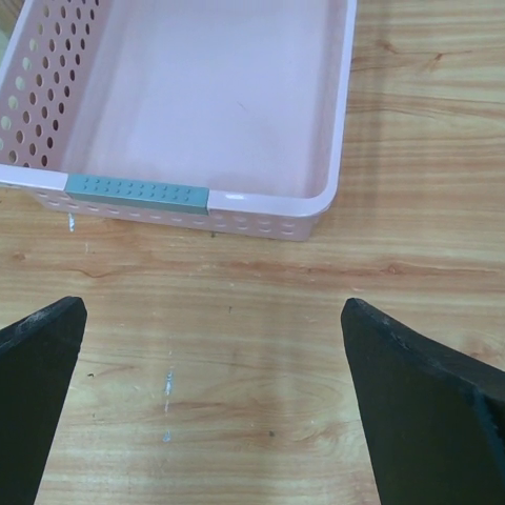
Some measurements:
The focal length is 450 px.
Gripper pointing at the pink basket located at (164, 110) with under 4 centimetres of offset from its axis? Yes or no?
no
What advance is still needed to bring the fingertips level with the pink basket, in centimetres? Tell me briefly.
Around 23 centimetres to go.
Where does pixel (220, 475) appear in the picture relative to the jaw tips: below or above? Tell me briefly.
Pixel (220, 475) appears below the jaw tips in the picture.
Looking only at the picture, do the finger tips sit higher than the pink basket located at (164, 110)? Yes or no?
No.
